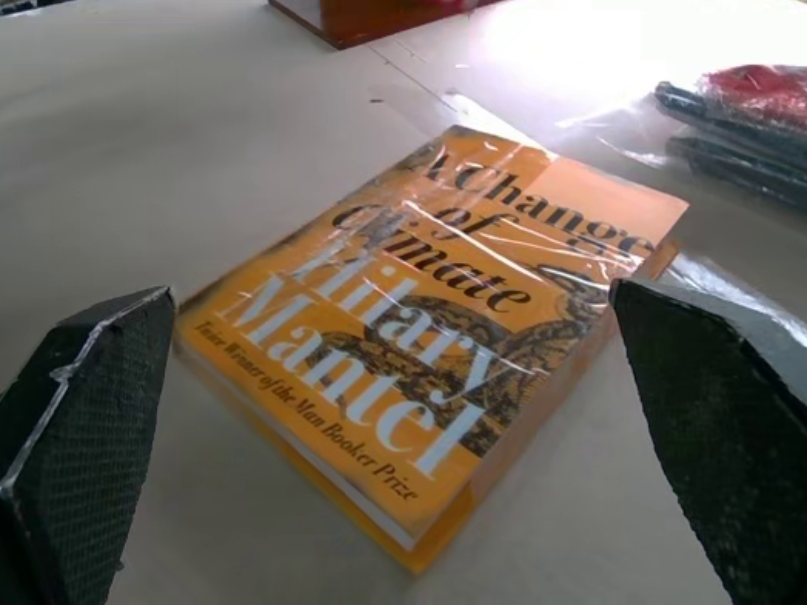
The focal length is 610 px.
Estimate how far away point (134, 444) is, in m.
0.083
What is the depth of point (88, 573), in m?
0.068
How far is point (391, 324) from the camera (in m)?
0.253
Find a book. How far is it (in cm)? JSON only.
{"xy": [404, 339], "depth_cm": 24.6}
